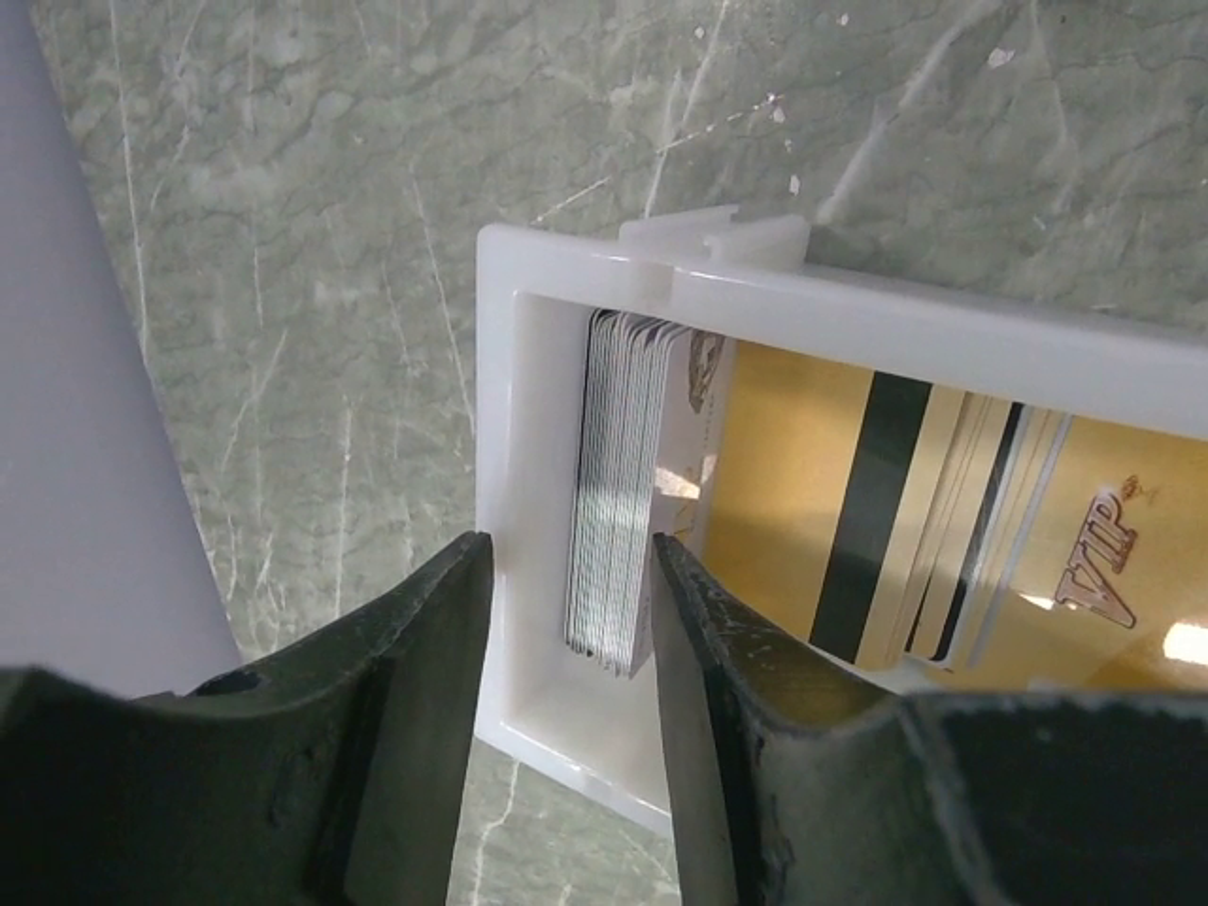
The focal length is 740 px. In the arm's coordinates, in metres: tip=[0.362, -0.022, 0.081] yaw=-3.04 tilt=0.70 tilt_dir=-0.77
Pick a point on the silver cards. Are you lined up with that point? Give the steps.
Silver cards: at (612, 493)
Where the gripper would land if it went straight down: (661, 506)
Gap right in the picture: about -0.006 m
Gap up in the picture: about 0.007 m
Picture right, in the arm's axes = (cos(yaw), sin(yaw)) = (cos(-3.04), sin(-3.04)) = (-0.995, -0.101)
Picture up, in the arm's axes = (-sin(yaw), cos(yaw)) = (0.101, -0.995)
Move = gap right * picture right + gap up * picture up = -0.006 * (-0.995, -0.101) + 0.007 * (0.101, -0.995) = (0.007, -0.006) m
Goal = tip + move = (0.362, -0.022) + (0.007, -0.006) = (0.369, -0.028) m
Distance to move = sqrt(0.007^2 + (-0.006)^2) = 0.009 m
Lined up (within 0.02 m)? 0.009 < 0.02, so yes
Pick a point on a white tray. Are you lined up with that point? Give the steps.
White tray: at (510, 376)
Where the gripper would land if it went straight down: (661, 506)
Gap right in the picture: about -0.016 m
Gap up in the picture: about 0.036 m
Picture right, in the arm's axes = (cos(yaw), sin(yaw)) = (cos(-3.04), sin(-3.04)) = (-0.995, -0.101)
Picture up, in the arm's axes = (-sin(yaw), cos(yaw)) = (0.101, -0.995)
Move = gap right * picture right + gap up * picture up = -0.016 * (-0.995, -0.101) + 0.036 * (0.101, -0.995) = (0.020, -0.034) m
Goal = tip + move = (0.362, -0.022) + (0.020, -0.034) = (0.382, -0.056) m
Distance to move = sqrt(0.020^2 + (-0.034)^2) = 0.039 m
Lined up (within 0.02 m)? 0.039 >= 0.02, so no
